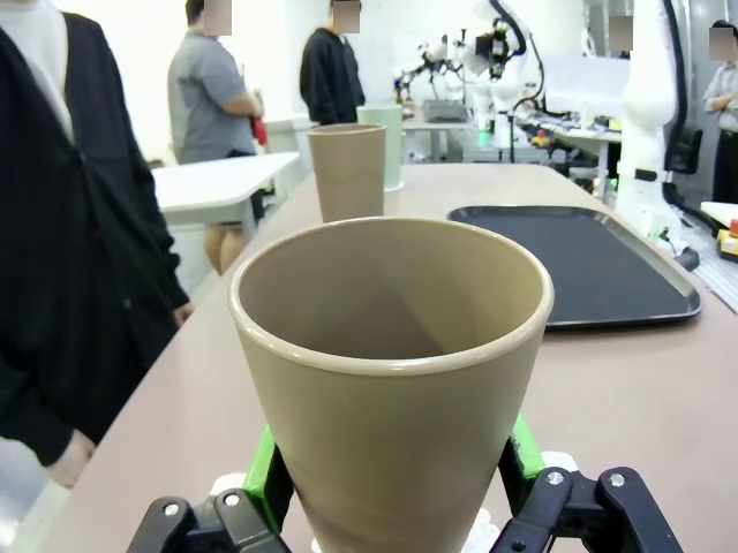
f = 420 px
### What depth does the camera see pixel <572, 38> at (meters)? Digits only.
3.948

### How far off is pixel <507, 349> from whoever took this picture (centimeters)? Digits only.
7.3

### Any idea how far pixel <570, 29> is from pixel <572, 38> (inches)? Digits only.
4.6

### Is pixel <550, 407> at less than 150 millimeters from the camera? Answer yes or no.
No.

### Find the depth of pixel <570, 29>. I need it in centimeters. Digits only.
389.9

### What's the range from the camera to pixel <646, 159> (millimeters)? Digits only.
769

